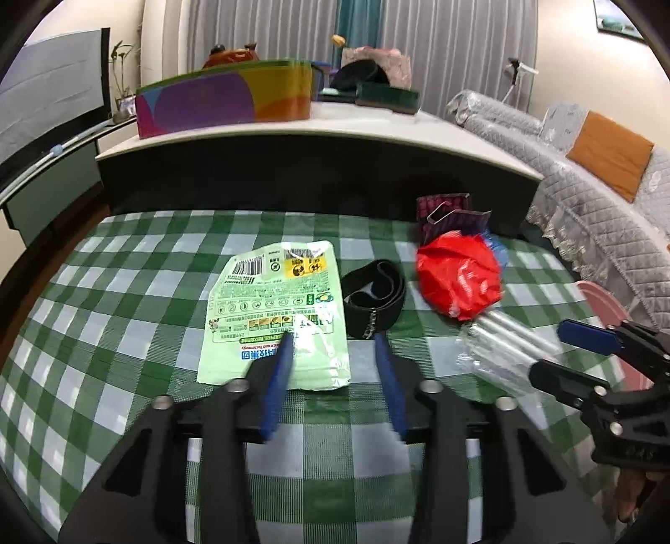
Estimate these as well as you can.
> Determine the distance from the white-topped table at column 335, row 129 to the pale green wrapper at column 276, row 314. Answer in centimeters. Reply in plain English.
Between the white-topped table at column 335, row 129 and the pale green wrapper at column 276, row 314, the distance is 18.0 cm.
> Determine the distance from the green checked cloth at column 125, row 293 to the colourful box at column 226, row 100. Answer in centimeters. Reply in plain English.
Between the green checked cloth at column 125, row 293 and the colourful box at column 226, row 100, the distance is 22.6 cm.
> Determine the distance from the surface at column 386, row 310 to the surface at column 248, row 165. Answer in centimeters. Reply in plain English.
Between the surface at column 386, row 310 and the surface at column 248, row 165, the distance is 19.9 cm.
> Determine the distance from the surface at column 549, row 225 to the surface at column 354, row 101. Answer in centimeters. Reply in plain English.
Between the surface at column 549, row 225 and the surface at column 354, row 101, the distance is 75.7 cm.
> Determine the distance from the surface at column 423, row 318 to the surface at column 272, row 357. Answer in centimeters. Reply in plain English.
Between the surface at column 423, row 318 and the surface at column 272, row 357, the distance is 13.2 cm.
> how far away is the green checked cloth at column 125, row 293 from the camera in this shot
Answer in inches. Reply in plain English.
Seen from the camera, the green checked cloth at column 125, row 293 lies at a depth of 7.0 in.
